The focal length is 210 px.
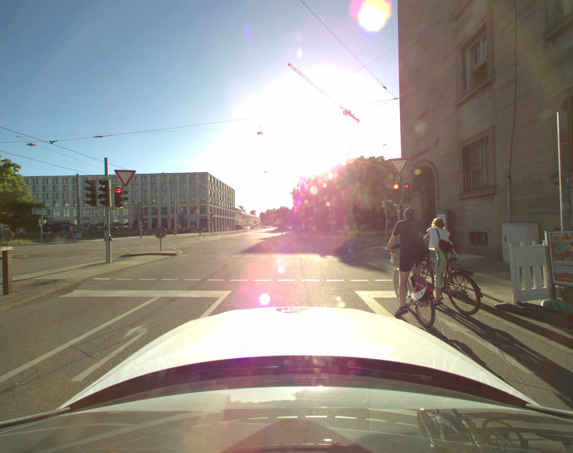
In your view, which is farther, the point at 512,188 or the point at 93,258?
the point at 93,258

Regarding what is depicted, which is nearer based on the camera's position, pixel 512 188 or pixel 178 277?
pixel 178 277

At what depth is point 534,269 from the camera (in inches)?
145

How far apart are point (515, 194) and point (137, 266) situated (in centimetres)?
1381

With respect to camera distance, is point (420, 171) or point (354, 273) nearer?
point (354, 273)

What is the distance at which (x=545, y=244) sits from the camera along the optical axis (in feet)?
12.0

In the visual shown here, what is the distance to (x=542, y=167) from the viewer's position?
6.34 m

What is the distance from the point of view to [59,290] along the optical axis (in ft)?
17.5

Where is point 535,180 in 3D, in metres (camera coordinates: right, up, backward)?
(7.49, 1.36, -6.56)

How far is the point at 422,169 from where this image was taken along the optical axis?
12837 millimetres

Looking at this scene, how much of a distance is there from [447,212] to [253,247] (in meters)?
12.0

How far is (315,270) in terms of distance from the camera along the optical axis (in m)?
7.72

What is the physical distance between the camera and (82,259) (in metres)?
11.1

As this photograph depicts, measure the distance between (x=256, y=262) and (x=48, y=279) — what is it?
21.1 feet

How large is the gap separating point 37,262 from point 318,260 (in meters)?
13.9

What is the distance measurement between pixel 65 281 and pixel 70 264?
5.00 meters

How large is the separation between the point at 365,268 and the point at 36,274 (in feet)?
37.4

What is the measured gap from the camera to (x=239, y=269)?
7.88 m

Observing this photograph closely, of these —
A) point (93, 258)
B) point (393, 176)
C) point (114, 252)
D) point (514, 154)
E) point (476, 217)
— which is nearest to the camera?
point (514, 154)

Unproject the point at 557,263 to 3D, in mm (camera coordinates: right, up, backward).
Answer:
(4422, -627, -3555)

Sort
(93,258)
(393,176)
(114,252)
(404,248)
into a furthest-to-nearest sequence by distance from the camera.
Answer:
(393,176) > (114,252) > (93,258) > (404,248)

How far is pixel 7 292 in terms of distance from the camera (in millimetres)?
4889

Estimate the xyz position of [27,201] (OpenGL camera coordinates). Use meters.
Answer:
(-44.91, 3.93, -36.59)
